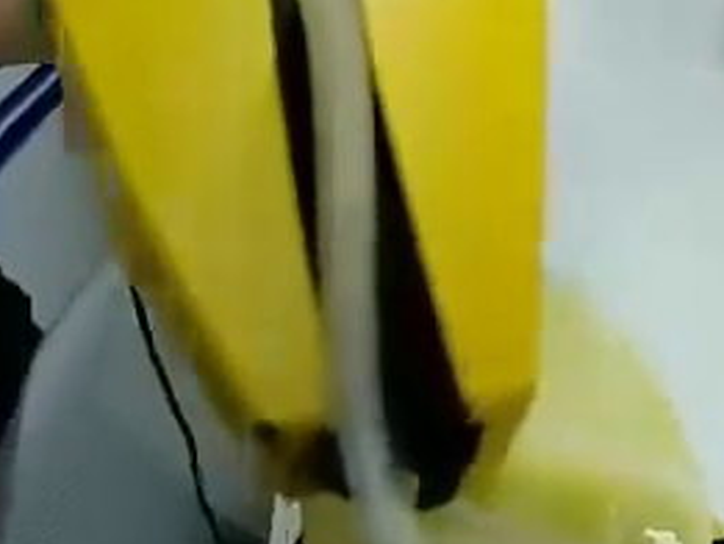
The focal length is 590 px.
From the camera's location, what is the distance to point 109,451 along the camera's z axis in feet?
1.077

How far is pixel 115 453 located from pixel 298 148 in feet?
1.105

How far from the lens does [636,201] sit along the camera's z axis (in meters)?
0.472

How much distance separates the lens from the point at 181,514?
0.346 metres

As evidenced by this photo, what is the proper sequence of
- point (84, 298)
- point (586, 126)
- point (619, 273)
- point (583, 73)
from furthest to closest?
point (583, 73), point (586, 126), point (619, 273), point (84, 298)

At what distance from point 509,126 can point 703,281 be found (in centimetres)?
40.4

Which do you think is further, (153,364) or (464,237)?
(153,364)

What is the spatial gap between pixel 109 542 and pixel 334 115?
13.36 inches

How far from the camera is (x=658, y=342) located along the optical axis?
36.5cm

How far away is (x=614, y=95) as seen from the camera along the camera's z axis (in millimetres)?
608

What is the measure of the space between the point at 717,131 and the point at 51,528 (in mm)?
651

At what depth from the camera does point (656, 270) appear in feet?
1.347

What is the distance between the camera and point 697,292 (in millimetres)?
380

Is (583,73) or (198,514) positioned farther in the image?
(583,73)

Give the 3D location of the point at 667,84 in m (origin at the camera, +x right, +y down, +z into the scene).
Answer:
(0.348, -0.220, 0.590)

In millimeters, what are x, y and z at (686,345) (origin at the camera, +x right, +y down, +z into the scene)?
(218, 54, 354)

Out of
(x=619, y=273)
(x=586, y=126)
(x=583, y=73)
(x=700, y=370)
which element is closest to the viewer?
(x=700, y=370)

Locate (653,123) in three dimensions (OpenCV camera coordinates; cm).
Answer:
(30.0, -15.6, 54.4)

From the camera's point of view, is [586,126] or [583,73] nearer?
[586,126]

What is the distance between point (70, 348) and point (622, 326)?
1.230ft

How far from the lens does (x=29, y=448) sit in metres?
0.295

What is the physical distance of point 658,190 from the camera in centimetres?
47.2

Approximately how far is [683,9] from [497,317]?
0.917m
